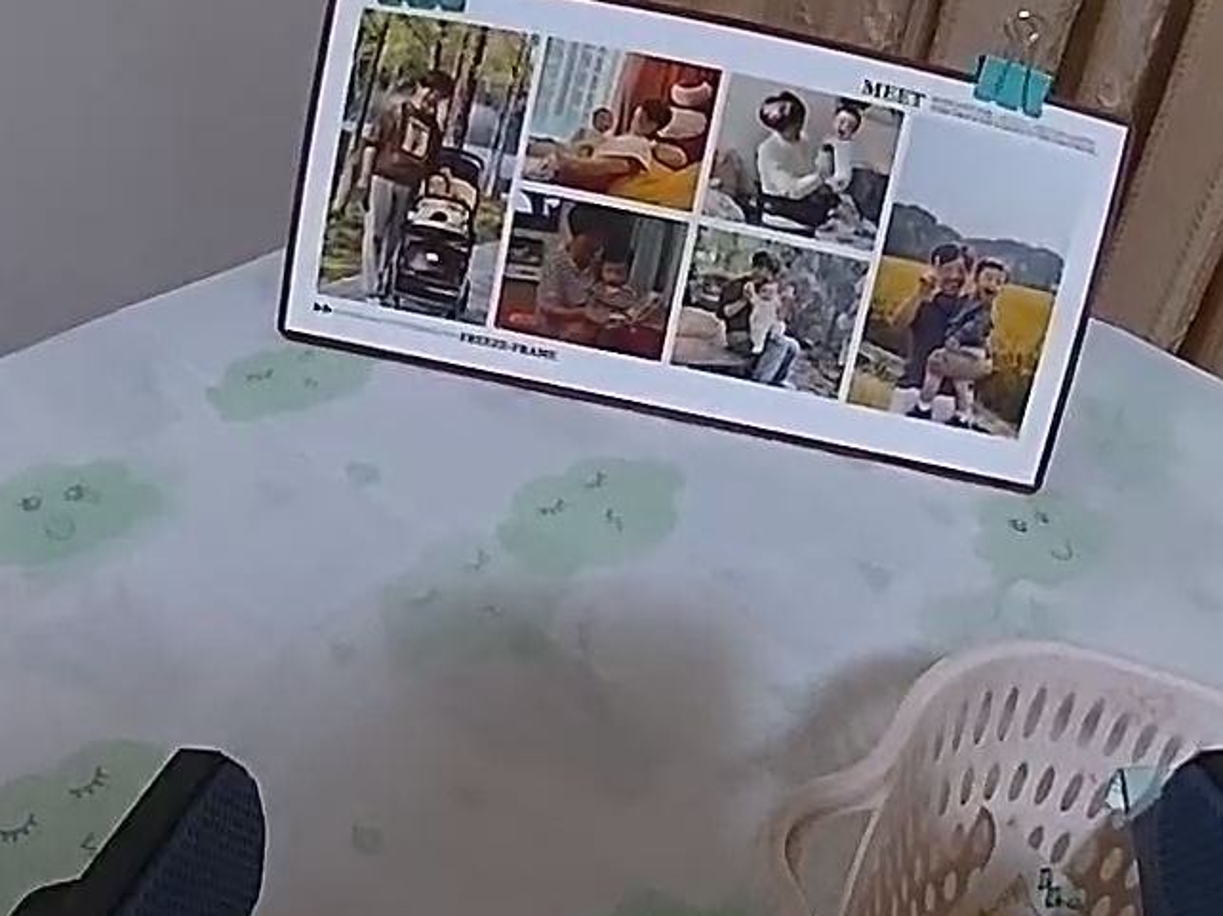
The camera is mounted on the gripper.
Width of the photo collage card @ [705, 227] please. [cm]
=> 14.1
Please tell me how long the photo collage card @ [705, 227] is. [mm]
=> 290
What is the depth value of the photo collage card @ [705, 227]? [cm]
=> 40.5
